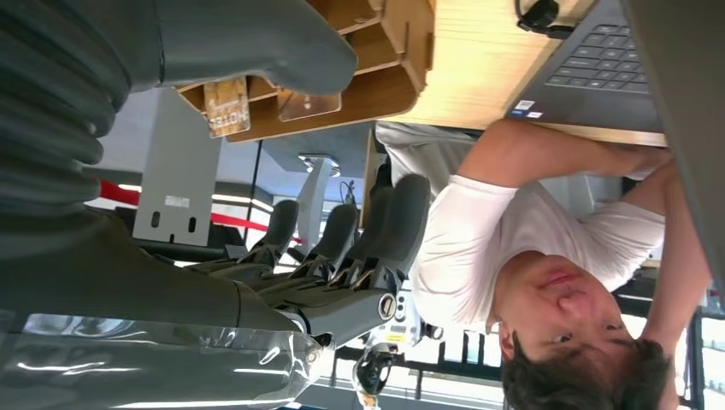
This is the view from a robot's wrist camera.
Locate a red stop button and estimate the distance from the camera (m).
No red stop button in view, so I can't say.
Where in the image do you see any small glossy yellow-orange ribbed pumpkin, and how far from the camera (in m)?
I can't find the small glossy yellow-orange ribbed pumpkin in this picture.
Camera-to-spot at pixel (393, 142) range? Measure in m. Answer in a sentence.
The spot at pixel (393, 142) sits 0.934 m from the camera.
